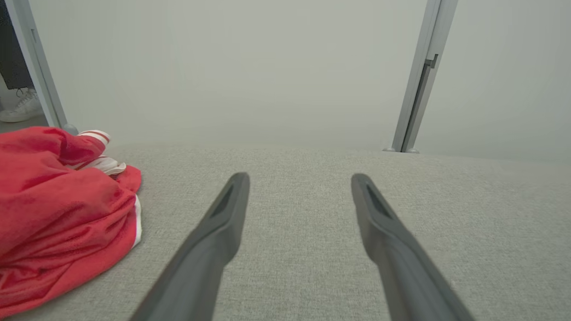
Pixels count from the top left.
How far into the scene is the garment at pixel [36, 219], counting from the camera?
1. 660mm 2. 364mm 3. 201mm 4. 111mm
3
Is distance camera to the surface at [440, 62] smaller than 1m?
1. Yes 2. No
1
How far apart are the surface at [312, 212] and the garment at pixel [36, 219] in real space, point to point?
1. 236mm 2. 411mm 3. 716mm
1
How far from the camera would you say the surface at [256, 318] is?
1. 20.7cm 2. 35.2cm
1
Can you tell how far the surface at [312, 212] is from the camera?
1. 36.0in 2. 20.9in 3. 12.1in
3
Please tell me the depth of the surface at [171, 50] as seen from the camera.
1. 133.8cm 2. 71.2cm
2
